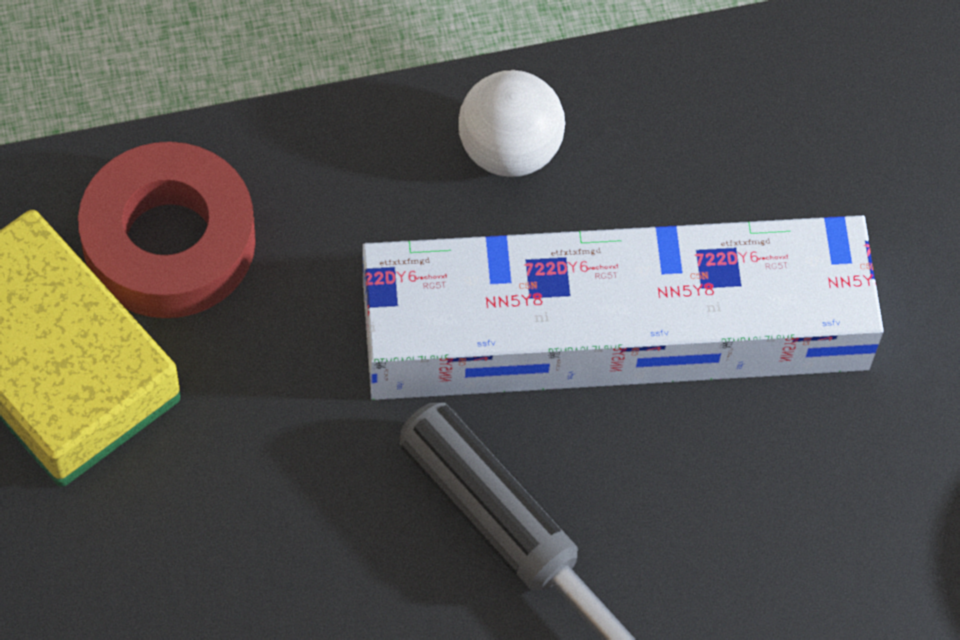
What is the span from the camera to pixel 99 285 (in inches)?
39.60

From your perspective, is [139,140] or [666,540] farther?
[139,140]

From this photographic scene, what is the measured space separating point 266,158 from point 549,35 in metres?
1.14

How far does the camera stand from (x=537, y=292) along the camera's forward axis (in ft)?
3.29

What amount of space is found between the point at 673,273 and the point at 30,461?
0.793 feet

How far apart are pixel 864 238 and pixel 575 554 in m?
0.16

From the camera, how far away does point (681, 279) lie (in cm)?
100.9

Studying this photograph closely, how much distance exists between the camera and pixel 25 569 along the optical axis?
0.98m

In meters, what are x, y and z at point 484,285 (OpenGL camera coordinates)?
(0.002, 0.012, -1.005)

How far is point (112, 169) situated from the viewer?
103.7 cm

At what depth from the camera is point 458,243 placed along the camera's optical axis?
3.320ft

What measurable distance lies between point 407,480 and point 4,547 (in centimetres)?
14.5

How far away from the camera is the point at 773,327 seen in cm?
100.1

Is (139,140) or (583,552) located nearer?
(583,552)

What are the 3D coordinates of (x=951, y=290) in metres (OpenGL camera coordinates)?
(0.177, 0.011, -1.048)

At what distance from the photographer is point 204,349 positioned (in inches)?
40.40

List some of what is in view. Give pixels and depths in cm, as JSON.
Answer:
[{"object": "screwdriver", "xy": [501, 510], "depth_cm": 97.6}]
